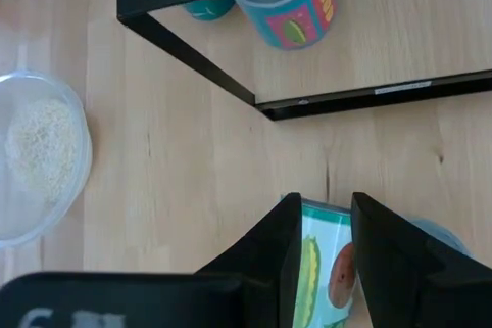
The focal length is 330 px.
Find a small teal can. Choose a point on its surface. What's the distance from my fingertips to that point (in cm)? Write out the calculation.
Where the fingertips would meet: at (324, 204), depth ≈ 11.0 cm
Small teal can: at (287, 6), depth ≈ 19.2 cm
Forward = object depth - fingertip depth = 19.2 - 11.0 = 8.2 cm
Right of the fingertips ≈ -1.4 cm
Down from the fingertips ≈ -10.1 cm
Straight-line distance = √(forward² + right² + down²) = √(8.2² + (-1.4)² + (-10.1)²) = 13.1 cm
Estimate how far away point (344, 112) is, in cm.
27.4
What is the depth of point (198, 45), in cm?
31.5
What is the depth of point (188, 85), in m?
0.312
